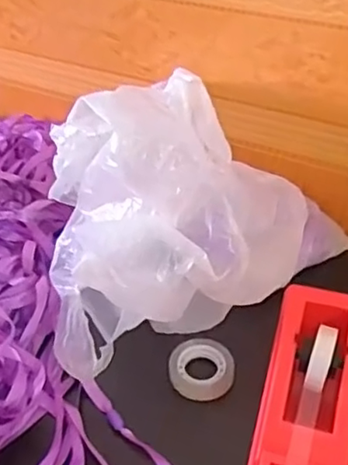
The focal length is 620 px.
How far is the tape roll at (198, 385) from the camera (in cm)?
46.2
